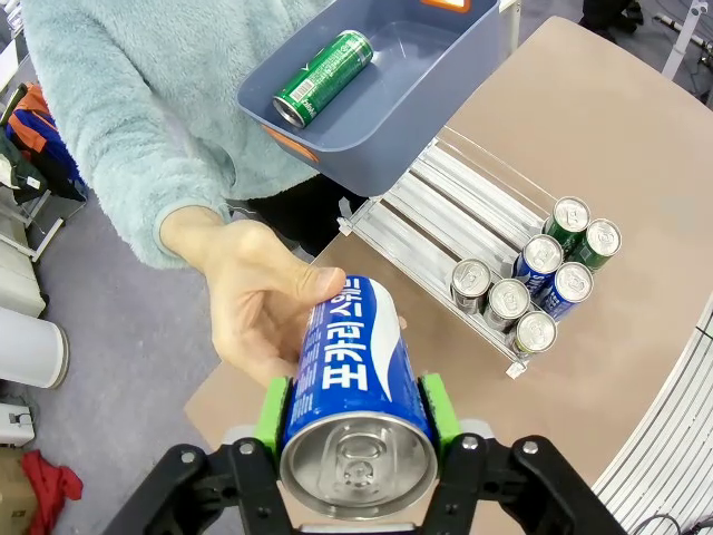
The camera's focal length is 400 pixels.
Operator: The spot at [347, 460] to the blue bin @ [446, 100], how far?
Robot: About 14.4 inches.
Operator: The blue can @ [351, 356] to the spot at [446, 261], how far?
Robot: About 20.3 inches.
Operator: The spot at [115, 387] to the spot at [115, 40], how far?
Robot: About 70.1 inches.
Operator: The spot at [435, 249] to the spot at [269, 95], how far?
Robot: About 13.9 inches.
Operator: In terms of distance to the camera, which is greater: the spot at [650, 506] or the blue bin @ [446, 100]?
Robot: I'd go with the spot at [650, 506].
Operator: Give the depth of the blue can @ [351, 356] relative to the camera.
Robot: Estimated at 5.4 inches.
